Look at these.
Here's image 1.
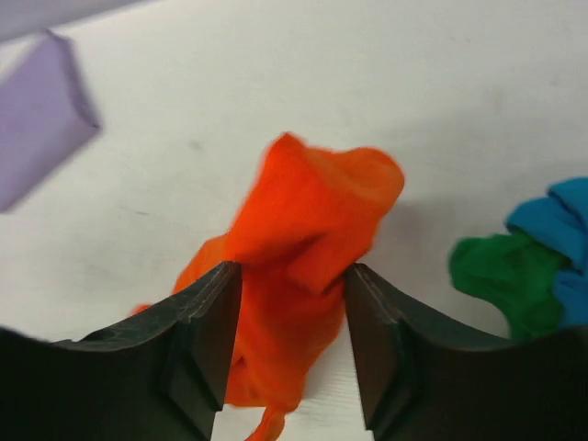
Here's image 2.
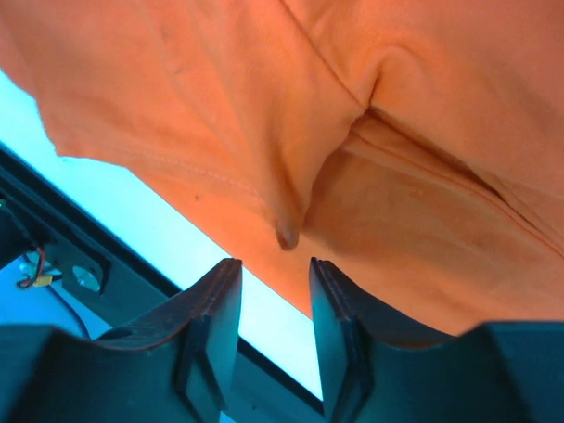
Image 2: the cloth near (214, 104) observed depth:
14 cm
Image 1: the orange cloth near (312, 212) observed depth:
14 cm
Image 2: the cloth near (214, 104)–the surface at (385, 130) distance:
6 cm
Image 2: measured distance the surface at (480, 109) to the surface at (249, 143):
8 cm
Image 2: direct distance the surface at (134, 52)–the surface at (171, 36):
3 cm
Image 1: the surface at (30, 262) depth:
61 cm
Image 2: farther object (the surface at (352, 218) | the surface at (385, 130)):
the surface at (352, 218)
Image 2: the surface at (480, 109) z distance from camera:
11 cm
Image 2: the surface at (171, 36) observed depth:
13 cm
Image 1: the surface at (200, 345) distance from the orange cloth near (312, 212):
7 cm
